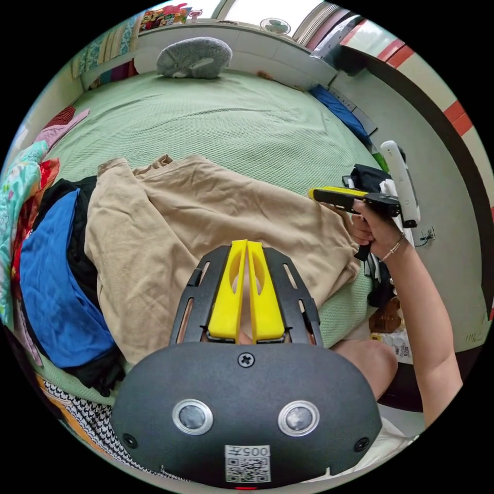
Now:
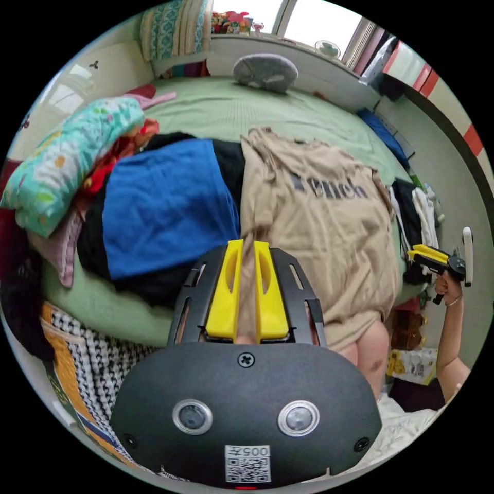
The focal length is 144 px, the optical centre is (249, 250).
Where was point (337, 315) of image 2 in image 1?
hidden
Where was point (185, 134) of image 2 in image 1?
[64, 185]
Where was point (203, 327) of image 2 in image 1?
on the gripper
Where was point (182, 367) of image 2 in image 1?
on the gripper
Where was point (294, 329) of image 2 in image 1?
on the gripper
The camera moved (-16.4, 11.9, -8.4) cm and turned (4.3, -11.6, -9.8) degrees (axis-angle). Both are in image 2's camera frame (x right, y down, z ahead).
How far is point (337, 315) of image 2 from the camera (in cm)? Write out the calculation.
In image 1: hidden, so can't triangulate
Depth by eye ≈ 27.1 cm
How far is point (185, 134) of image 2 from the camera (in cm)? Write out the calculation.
In image 1: (64, 185)
Lens distortion: too large to triangulate
Depth by eye ≈ 28.4 cm
